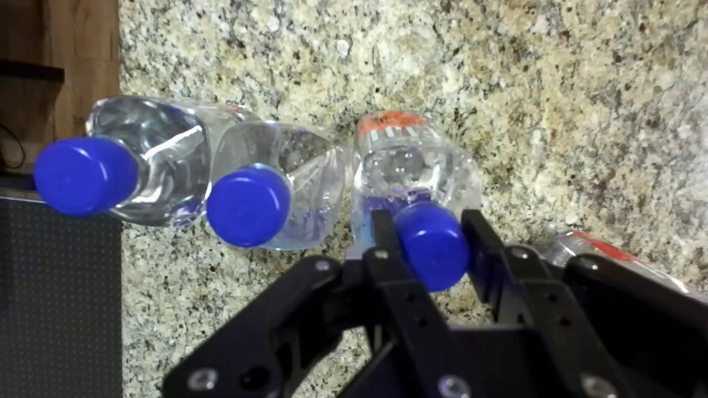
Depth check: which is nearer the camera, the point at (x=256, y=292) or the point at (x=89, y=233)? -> point at (x=256, y=292)
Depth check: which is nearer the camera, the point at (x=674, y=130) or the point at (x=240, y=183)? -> point at (x=240, y=183)
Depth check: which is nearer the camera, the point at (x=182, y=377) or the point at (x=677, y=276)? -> point at (x=182, y=377)
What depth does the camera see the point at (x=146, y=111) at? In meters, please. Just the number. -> 0.186
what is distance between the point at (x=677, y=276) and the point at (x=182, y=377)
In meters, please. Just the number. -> 0.401
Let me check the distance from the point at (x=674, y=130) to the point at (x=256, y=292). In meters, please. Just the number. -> 0.364
